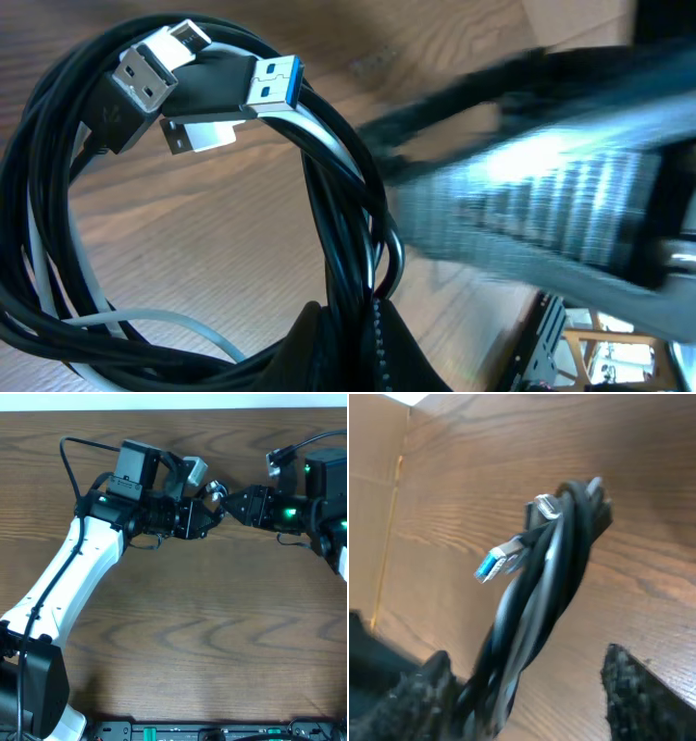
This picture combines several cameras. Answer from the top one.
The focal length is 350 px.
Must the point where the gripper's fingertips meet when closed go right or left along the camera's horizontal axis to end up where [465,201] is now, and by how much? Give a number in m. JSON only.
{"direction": "right", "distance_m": 0.028}

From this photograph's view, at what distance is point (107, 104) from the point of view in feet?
0.309

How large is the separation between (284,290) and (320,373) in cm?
23.1

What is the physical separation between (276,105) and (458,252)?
57 mm

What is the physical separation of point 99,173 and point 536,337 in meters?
0.547

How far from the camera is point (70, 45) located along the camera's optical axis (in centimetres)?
22.1

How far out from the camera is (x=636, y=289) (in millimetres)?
82

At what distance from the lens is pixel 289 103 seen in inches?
3.40

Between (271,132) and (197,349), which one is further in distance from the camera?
(271,132)

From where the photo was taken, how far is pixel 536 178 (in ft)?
0.262

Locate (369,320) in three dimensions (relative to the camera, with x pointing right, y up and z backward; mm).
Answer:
(5, -30, -86)

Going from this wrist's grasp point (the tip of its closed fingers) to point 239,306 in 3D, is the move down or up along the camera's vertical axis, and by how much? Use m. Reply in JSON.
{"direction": "down", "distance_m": 0.049}

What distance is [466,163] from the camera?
77 millimetres

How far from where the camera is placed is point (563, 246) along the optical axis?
0.286 ft

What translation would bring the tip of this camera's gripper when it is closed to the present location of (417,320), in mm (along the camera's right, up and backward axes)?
(73, -100, -286)

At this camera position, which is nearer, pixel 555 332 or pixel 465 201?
pixel 465 201

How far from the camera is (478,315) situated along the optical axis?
45.4 centimetres

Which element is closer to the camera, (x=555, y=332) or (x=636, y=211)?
(x=636, y=211)

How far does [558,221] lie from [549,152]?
0.067 feet

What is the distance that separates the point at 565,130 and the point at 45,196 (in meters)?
0.125

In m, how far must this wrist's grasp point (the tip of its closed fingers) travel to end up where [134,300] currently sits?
0.189

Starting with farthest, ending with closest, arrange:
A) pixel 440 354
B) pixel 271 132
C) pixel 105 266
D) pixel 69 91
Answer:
pixel 440 354 → pixel 271 132 → pixel 105 266 → pixel 69 91

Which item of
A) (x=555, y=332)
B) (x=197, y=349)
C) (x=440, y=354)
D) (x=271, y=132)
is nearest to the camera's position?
(x=197, y=349)

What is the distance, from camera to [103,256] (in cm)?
21.6

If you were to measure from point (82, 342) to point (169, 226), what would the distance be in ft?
0.529

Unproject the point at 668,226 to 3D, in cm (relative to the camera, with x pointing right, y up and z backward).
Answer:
(7.3, -0.7, -8.1)

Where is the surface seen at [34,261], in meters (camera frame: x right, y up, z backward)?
(-0.085, -0.018, -0.094)
